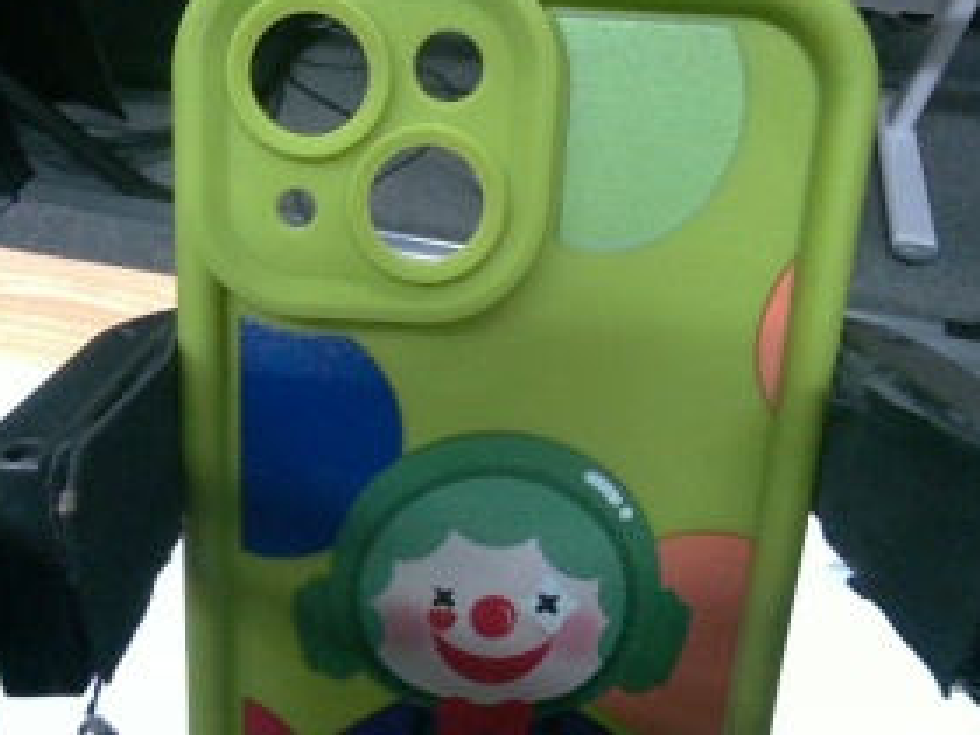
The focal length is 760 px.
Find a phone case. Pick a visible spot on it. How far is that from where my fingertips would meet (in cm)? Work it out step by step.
Where the fingertips would meet: pixel (475, 371), depth: about 11.2 cm
Phone case: pixel (505, 404), depth: about 8.2 cm
Forward = object depth - fingertip depth = 8.2 - 11.2 = -3.0 cm
Right of the fingertips: about 0.1 cm
Down from the fingertips: about 0.1 cm
Straight-line distance = sqrt(forward^2 + right^2 + down^2) = sqrt((-3.0)^2 + 0.1^2 + 0.1^2) = 3.0 cm
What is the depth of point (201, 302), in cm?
8.1
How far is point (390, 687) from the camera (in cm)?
8.8
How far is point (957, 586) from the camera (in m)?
0.07
